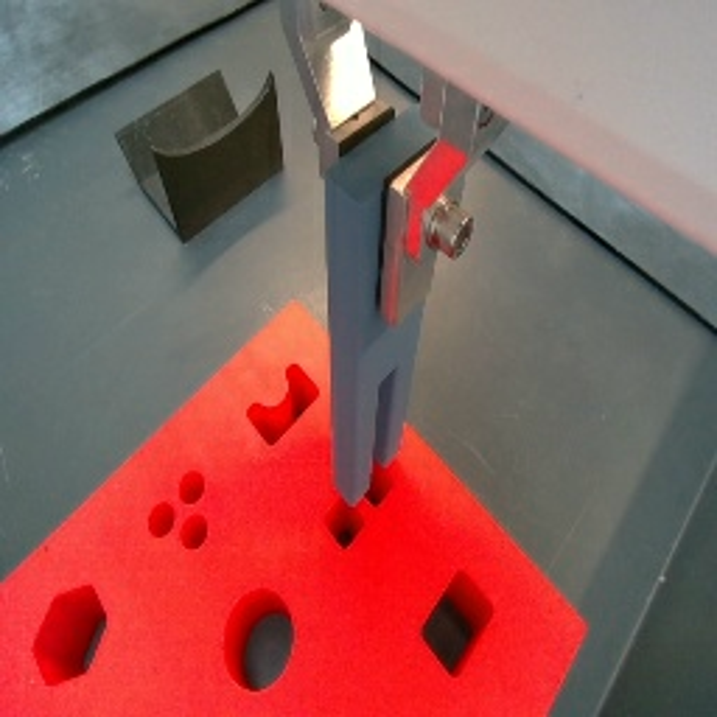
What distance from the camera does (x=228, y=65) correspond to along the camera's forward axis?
20.74 inches

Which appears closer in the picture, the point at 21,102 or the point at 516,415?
the point at 516,415

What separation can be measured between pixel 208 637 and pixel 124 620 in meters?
0.045

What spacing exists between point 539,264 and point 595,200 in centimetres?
7.5

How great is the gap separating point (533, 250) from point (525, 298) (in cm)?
4.6

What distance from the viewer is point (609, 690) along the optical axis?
0.253 metres

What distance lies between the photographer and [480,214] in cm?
42.0

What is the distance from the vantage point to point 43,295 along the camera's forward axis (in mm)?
378

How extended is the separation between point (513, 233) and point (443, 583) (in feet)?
0.891

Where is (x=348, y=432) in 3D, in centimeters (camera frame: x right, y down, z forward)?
(-0.1, 2.3, 18.8)

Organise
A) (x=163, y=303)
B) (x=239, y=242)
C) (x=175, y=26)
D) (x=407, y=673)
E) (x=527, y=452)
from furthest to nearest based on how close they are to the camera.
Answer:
(x=175, y=26)
(x=239, y=242)
(x=163, y=303)
(x=527, y=452)
(x=407, y=673)

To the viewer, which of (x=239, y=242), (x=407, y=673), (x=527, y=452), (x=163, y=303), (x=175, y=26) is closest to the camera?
(x=407, y=673)

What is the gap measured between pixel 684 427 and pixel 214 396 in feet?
1.115

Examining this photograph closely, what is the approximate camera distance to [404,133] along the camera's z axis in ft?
0.424

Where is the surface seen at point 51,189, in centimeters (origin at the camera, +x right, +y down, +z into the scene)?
(-29.9, -13.0, 43.4)

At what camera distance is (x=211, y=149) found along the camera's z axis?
374 millimetres

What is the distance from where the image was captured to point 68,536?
24.0cm

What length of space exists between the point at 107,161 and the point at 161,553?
1.156ft

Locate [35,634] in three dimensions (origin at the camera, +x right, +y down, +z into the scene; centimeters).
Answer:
(-16.0, 10.4, 22.0)

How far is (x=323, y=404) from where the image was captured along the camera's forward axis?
276mm

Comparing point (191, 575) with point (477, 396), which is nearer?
point (191, 575)

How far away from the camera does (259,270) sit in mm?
389

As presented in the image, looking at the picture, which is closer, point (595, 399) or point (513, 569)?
point (513, 569)
